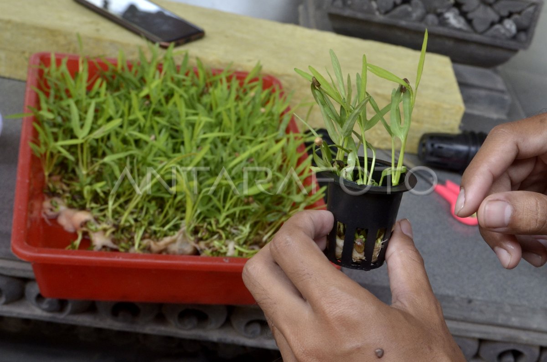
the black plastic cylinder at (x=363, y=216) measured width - 4.1cm.
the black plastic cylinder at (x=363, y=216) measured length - 6.8cm.
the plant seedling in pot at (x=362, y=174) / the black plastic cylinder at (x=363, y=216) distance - 2.7cm.
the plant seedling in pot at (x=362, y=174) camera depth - 50.2cm.
